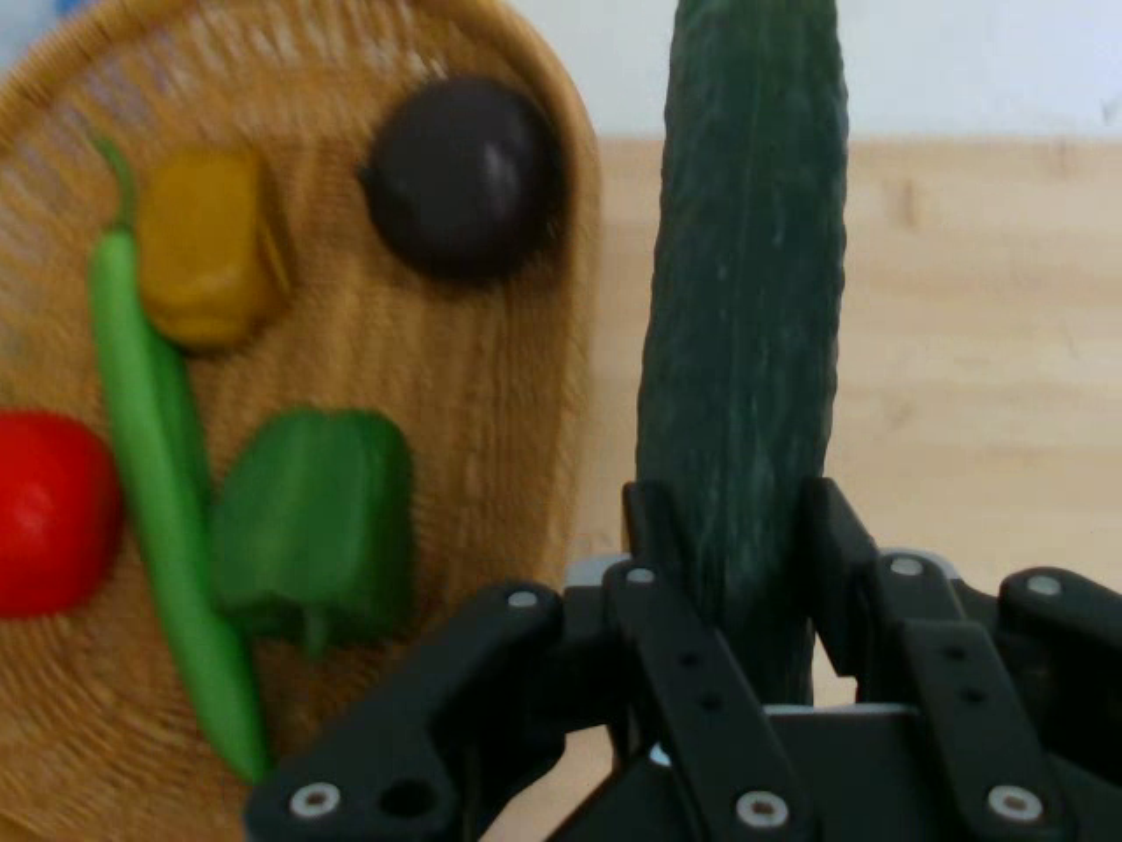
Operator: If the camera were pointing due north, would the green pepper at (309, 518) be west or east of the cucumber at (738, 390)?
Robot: west
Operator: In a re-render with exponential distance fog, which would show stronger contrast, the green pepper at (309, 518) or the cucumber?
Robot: the cucumber
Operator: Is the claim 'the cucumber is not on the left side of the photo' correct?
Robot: yes
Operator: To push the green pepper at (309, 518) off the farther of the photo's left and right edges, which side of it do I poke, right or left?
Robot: left
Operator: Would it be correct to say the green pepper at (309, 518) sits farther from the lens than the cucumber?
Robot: yes
